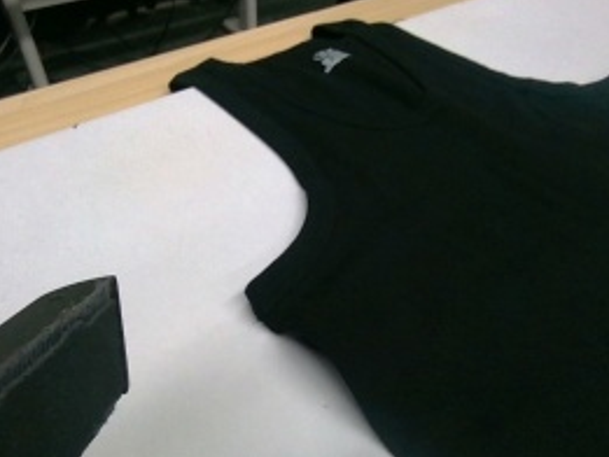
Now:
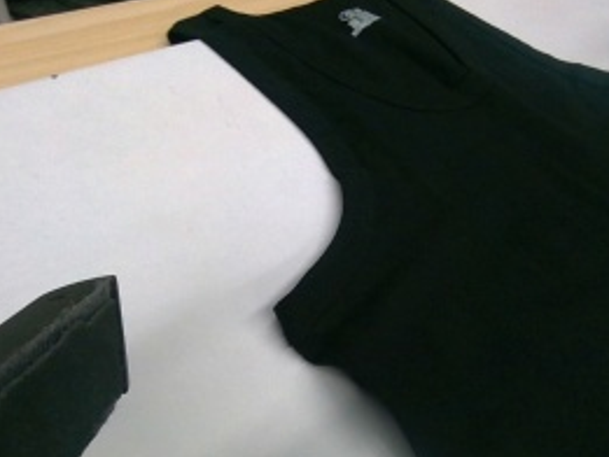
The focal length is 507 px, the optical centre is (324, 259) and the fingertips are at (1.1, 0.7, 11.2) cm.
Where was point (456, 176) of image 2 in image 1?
[409, 180]
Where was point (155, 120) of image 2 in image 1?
[155, 154]
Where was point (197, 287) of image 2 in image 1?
[184, 280]
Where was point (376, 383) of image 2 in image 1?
[328, 345]
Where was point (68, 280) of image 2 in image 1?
[70, 281]
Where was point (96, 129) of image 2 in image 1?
[107, 164]
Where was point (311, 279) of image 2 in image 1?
[277, 268]
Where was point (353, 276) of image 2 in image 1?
[312, 263]
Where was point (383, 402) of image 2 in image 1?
[333, 360]
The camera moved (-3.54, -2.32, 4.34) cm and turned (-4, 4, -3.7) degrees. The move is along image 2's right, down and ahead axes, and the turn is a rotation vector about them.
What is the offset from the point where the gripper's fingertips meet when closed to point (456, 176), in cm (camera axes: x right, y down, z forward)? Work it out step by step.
In image 1: (409, 180)
Lens distortion: small
With the camera's turn undone = (409, 180) rotated by (4, -4, 3.7) degrees = (380, 149)
Shift in x = 380 - 456 = -76 px
Pixels from centre = 380 - 324 = 56 px
Depth = (focal length * move right - pixels from centre * move ahead) / shift = (507 * (-3.54) - 56 * 4.34) / (-76) = (-1794.78 - 243.04) / (-76) = -2037.82 / (-76) = 26.8 cm
Right of the camera = (x - centre x) * depth / focal length = (456 - 324) * 26.8 / 507 = 7.0 cm
Down from the camera = (y - centre y) * depth / focal length = (176 - 259) * 26.8 / 507 = -4.4 cm
From the fingertips = (right, down, depth) - fingertips = (7.0, -4.4, 26.8) - (1.1, 0.7, 11.2) = (5.9, -5.1, 15.6) cm
Would closing now pinch that exact spot? no
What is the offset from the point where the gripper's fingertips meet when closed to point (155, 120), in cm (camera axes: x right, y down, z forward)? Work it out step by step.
In image 1: (155, 154)
Lens distortion: small
With the camera's turn undone = (155, 154) rotated by (4, -4, 3.7) degrees = (120, 101)
Shift in x = 120 - 155 = -35 px
Pixels from centre = 120 - 324 = -204 px
Depth = (focal length * move right - pixels from centre * move ahead) / shift = (507 * (-3.54) - (-204) * 4.34) / (-35) = (-1794.78 - (-885.36)) / (-35) = -909.42 / (-35) = 26.0 cm
Right of the camera = (x - centre x) * depth / focal length = (155 - 324) * 26.0 / 507 = -8.7 cm
Down from the camera = (y - centre y) * depth / focal length = (120 - 259) * 26.0 / 507 = -7.1 cm
From the fingertips = (right, down, depth) - fingertips = (-8.7, -7.1, 26.0) - (1.1, 0.7, 11.2) = (-9.8, -7.8, 14.8) cm
Would closing now pinch that exact spot? no
